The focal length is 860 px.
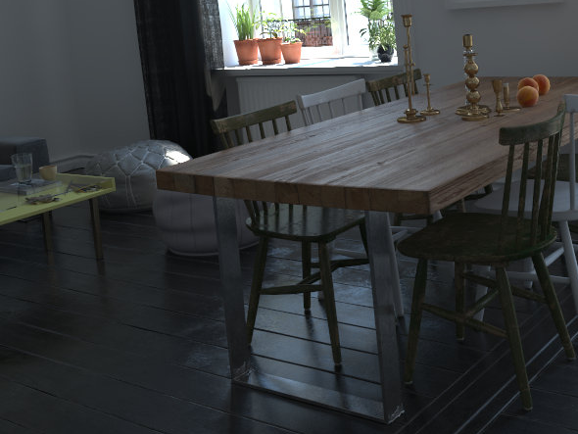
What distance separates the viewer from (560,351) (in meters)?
2.89

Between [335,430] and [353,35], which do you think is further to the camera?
[353,35]

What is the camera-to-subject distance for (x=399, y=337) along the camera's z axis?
3.15 m

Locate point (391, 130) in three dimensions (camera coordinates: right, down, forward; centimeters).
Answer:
(37, -31, 311)

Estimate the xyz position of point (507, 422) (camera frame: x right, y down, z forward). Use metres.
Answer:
(0.61, 0.57, 2.50)

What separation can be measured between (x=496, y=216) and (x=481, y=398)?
589 mm

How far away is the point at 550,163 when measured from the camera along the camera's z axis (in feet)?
8.16

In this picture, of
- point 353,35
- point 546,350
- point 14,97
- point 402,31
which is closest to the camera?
point 546,350

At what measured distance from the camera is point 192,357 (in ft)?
10.5

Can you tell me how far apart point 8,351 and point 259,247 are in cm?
107

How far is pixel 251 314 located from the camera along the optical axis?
3.21 m

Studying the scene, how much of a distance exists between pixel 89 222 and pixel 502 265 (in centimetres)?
327

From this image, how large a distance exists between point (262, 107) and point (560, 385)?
3472 millimetres

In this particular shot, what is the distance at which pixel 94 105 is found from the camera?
270 inches

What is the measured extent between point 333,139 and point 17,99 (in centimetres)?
423

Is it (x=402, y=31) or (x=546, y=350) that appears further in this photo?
(x=402, y=31)

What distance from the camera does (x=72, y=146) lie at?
7036mm

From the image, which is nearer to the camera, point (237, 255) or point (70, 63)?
point (237, 255)

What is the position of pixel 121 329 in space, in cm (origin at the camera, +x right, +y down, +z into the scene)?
(-64, 42, 356)

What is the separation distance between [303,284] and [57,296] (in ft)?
4.65

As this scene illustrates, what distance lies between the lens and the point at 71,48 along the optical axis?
687cm

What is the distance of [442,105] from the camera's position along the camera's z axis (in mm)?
3587

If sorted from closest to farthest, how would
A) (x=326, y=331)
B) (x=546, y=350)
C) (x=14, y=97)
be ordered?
(x=546, y=350), (x=326, y=331), (x=14, y=97)
